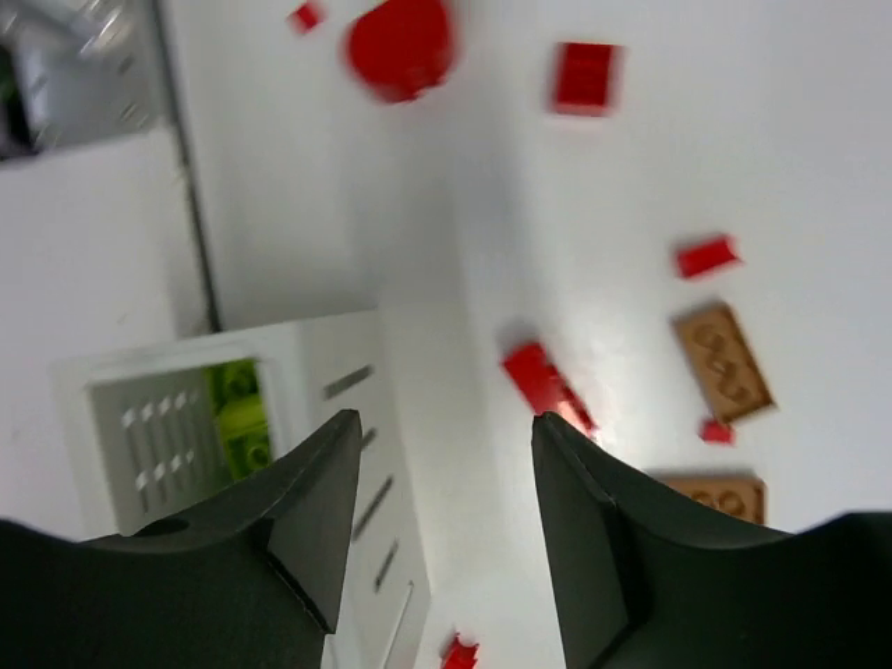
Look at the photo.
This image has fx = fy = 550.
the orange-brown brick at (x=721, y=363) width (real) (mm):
32
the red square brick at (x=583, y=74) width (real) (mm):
31
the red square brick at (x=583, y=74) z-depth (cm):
29
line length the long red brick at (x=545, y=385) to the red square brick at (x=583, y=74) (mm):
166
